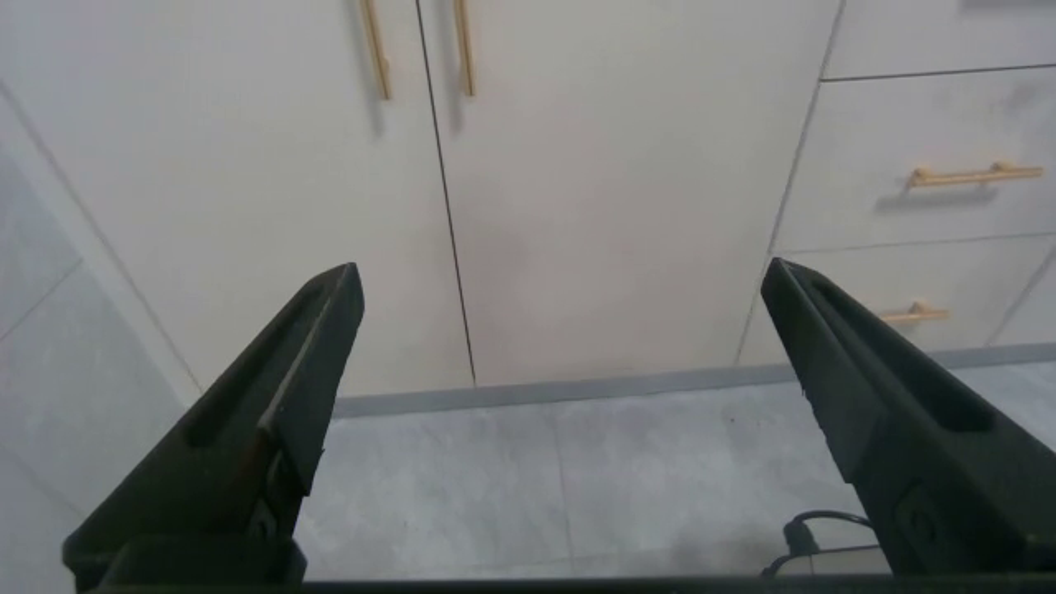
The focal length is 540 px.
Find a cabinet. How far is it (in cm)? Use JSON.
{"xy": [627, 165], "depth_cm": 61.2}
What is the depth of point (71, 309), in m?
0.604
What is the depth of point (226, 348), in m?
0.740
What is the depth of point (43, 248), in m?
0.571
